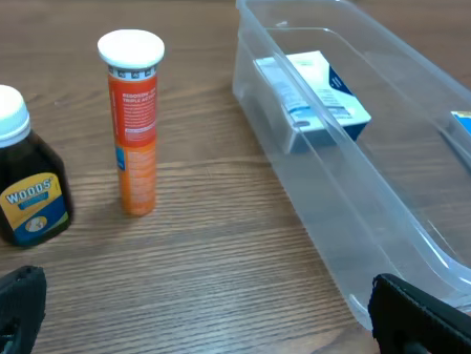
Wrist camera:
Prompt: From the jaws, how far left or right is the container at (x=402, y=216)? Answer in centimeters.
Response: right by 9.8 centimeters

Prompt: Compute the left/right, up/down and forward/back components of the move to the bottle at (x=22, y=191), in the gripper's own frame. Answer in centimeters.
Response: left by 10.8 centimeters, down by 2.9 centimeters and forward by 10.1 centimeters

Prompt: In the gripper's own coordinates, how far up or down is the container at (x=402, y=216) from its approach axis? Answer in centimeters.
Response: down by 2.5 centimeters

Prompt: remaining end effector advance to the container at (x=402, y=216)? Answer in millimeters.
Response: 70 millimeters

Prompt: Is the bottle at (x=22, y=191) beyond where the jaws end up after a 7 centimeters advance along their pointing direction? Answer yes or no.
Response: yes

